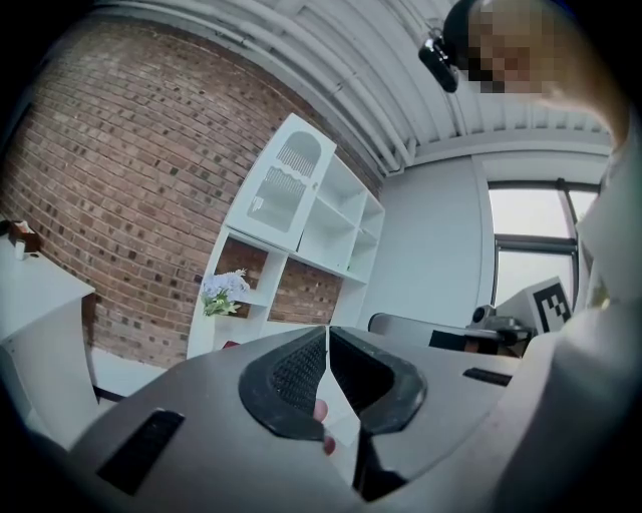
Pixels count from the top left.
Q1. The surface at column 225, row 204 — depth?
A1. Estimated at 721mm.

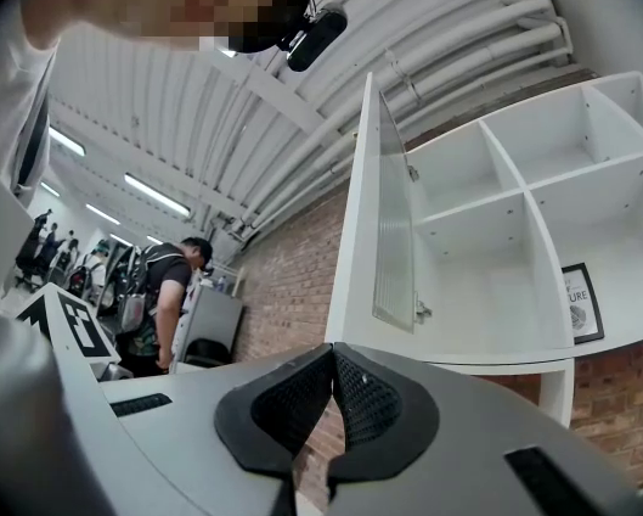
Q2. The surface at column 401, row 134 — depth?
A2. Estimated at 1045mm.

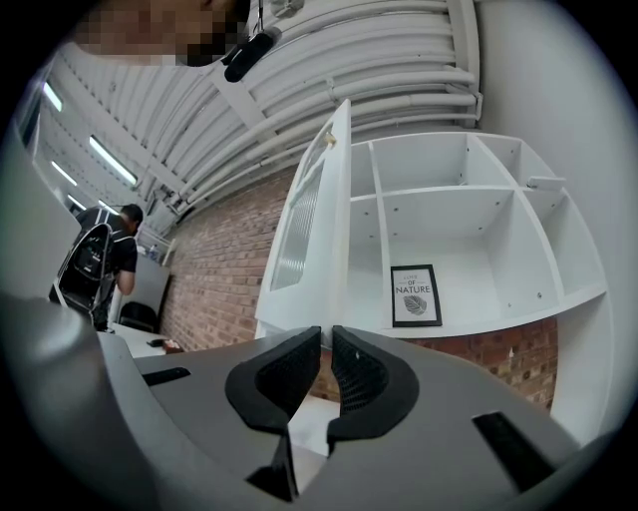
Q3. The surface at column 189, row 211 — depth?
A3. Estimated at 2206mm.

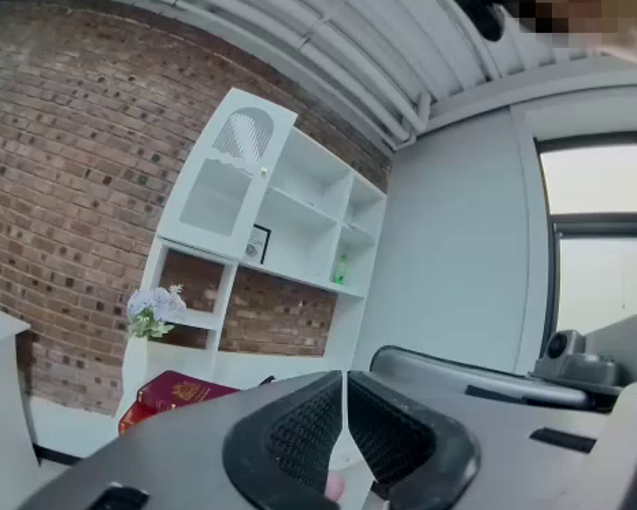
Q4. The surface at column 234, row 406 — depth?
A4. Estimated at 65mm.

